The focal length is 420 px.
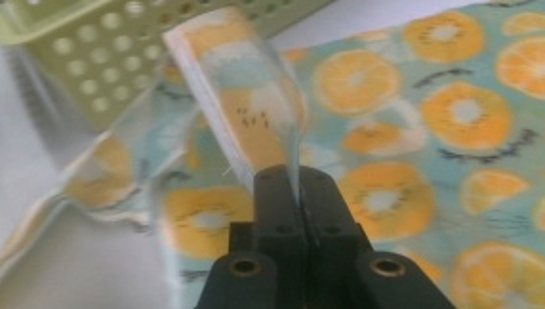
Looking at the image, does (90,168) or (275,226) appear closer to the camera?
(275,226)

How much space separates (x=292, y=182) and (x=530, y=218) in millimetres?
135

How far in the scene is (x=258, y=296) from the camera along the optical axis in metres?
0.062

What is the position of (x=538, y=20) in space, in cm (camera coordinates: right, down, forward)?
(16.0, -8.1, 26.1)

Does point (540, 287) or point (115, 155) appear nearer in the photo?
point (540, 287)

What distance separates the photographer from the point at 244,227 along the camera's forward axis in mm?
91

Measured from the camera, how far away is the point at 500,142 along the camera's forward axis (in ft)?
0.692

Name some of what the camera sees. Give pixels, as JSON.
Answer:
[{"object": "strap", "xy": [250, 109]}]

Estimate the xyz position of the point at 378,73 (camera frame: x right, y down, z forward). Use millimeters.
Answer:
(60, -46, 241)

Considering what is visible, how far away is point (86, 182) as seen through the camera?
0.224 meters

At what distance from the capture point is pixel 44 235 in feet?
0.730

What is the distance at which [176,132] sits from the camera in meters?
0.240

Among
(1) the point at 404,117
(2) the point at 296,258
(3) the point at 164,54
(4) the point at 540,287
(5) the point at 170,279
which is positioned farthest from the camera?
(3) the point at 164,54

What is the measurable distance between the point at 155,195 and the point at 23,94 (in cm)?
17.6

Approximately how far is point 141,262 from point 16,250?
0.076 metres

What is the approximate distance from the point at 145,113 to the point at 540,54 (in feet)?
0.758

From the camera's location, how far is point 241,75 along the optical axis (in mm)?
143

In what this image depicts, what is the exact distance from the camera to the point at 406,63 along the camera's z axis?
0.242m
